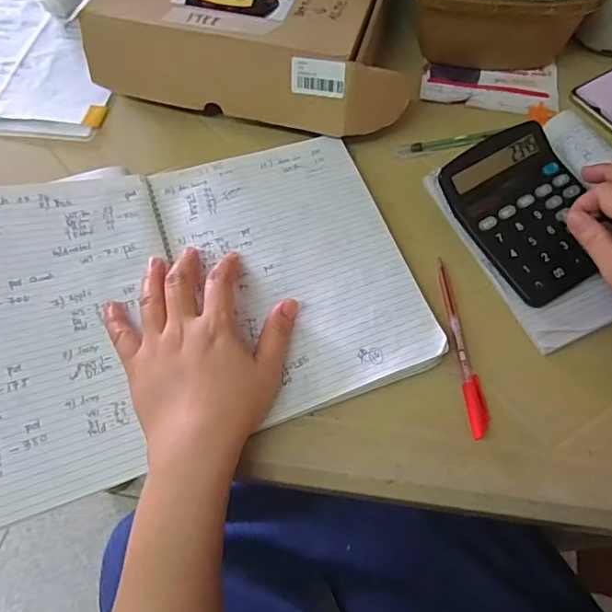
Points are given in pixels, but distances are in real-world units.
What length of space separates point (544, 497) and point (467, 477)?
0.183 feet

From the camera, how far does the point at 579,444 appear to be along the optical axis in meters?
0.36

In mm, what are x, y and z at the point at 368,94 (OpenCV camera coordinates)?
(59, -194, 465)

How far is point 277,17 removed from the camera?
0.49 meters

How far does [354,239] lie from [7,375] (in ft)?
0.90

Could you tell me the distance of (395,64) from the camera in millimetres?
544

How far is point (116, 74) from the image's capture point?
0.53 metres

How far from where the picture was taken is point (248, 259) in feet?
1.43

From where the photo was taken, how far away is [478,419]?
36.7 centimetres

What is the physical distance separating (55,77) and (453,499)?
557mm

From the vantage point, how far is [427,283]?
42.6 centimetres

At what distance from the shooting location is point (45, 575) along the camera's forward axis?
3.250ft

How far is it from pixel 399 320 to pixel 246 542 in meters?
0.29

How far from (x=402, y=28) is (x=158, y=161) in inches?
12.19

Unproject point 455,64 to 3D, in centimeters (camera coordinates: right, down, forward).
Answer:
(16.7, -26.8, 55.0)

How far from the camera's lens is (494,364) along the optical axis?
39.3 centimetres

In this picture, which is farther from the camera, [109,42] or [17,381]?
[109,42]

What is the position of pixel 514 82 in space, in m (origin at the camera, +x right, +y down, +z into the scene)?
(0.230, -0.245, 0.535)

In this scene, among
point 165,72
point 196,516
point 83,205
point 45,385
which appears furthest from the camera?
point 165,72

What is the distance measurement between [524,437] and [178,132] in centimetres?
42.2

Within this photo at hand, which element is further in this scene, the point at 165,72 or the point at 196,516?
the point at 165,72

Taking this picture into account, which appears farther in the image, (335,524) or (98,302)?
(335,524)

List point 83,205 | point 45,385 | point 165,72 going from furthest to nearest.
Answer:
point 165,72, point 83,205, point 45,385
